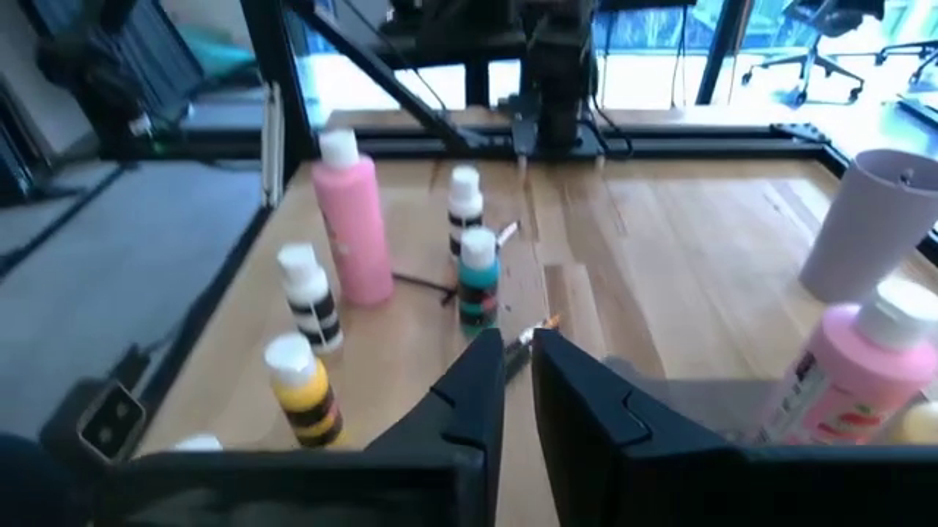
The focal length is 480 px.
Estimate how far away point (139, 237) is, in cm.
190.6
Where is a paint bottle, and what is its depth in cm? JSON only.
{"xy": [311, 302], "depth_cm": 37.2}
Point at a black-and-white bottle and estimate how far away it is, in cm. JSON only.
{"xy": [466, 204], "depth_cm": 45.0}
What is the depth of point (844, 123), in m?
2.83
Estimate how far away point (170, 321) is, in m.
0.42
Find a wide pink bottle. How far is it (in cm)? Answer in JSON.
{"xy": [343, 173], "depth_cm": 36.9}
